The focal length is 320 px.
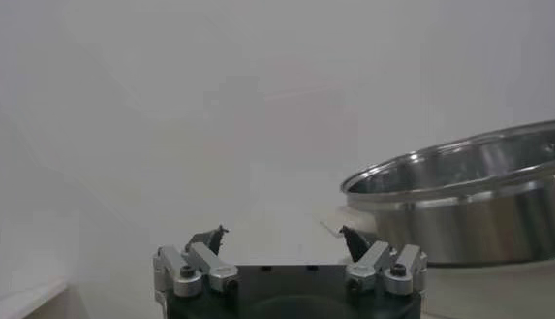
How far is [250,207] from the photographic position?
27.86 inches

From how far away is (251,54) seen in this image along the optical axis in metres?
0.691

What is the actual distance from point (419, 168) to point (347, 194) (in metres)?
0.209

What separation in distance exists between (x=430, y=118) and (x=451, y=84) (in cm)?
9.2

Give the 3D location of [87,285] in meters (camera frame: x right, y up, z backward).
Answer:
(-0.422, -0.279, -0.685)

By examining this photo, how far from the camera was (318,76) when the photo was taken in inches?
27.85

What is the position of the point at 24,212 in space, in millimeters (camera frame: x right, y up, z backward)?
(-549, -115, -666)

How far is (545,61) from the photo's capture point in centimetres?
76.9

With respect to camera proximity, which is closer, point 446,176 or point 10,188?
point 446,176

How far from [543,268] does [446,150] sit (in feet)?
0.943

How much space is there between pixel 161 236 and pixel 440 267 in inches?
22.67

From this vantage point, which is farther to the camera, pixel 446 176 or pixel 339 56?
pixel 339 56

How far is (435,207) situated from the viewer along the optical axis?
281mm

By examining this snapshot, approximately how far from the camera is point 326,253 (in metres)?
0.726

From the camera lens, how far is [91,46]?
658mm

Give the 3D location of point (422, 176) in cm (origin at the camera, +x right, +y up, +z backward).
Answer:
(23.3, -2.8, -51.9)

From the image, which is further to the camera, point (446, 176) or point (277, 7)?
point (277, 7)

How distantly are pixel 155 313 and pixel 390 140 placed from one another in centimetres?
65.9

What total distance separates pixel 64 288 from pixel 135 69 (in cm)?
49.7

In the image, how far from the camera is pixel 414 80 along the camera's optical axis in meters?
0.733

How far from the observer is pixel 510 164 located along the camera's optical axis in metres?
0.476
